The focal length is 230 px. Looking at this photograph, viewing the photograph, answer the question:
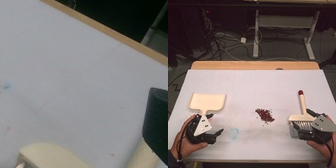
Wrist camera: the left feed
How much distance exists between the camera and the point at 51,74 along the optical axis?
294 mm

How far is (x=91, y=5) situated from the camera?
1993 millimetres

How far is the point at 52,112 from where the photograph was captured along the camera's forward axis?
0.24 metres

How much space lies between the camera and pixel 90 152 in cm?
21.8

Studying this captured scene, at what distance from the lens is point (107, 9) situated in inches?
75.32

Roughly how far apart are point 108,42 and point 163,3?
136.3 cm

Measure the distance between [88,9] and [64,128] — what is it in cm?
190.8

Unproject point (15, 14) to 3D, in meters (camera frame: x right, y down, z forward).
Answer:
(-0.124, -0.126, 0.403)

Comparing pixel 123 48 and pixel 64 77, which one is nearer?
pixel 64 77

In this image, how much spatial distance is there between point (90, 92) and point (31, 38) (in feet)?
0.44

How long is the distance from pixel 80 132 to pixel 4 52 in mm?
151

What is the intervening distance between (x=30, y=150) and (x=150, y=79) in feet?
0.81

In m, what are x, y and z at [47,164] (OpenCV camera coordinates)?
(-0.031, 0.067, 0.187)

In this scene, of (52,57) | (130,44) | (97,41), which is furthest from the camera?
(130,44)

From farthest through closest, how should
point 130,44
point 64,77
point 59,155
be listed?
1. point 130,44
2. point 64,77
3. point 59,155

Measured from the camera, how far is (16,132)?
0.662 feet

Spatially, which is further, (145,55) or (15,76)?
(145,55)

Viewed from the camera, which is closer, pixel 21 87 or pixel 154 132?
pixel 154 132

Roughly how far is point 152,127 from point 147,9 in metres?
1.75

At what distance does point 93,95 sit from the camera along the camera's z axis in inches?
11.47

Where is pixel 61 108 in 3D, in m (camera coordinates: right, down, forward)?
(-0.025, 0.027, 0.252)

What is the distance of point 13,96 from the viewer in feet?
0.78

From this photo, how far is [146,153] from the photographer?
0.807 ft
